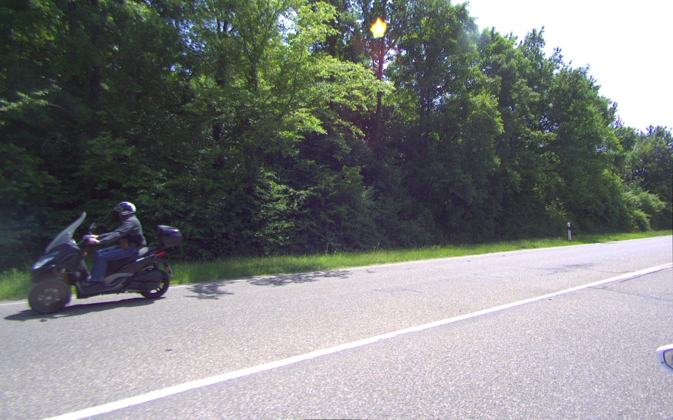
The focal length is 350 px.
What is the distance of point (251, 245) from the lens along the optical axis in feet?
42.6

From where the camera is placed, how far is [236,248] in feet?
40.8

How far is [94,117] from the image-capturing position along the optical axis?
1258 centimetres

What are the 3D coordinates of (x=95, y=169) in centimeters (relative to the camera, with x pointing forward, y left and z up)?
(1032, 727, 124)

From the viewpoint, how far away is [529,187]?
2789 cm

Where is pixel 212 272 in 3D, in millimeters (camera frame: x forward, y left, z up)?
(6694, 2452, -1123)

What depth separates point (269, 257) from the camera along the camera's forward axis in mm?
11307

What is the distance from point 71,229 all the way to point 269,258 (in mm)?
5853

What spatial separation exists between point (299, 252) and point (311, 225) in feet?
6.87

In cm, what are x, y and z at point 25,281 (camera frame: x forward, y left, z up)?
(670, 608, -128)

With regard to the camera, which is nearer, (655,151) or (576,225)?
(576,225)

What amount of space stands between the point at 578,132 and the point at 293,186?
85.9 feet

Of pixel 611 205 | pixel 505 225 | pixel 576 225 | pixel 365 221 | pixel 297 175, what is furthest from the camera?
pixel 611 205

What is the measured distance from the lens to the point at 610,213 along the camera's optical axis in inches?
1379

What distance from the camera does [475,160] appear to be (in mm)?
20121

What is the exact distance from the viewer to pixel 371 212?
54.0 feet

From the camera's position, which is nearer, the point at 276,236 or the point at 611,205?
the point at 276,236

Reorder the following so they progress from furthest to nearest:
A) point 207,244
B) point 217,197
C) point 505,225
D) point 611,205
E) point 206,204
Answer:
point 611,205, point 505,225, point 217,197, point 206,204, point 207,244

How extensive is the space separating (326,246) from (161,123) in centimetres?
936

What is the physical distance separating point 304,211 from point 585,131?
26871 millimetres

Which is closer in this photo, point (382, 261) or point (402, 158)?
point (382, 261)

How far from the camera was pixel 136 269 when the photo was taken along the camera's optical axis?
588cm

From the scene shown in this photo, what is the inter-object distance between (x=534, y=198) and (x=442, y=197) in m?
12.8
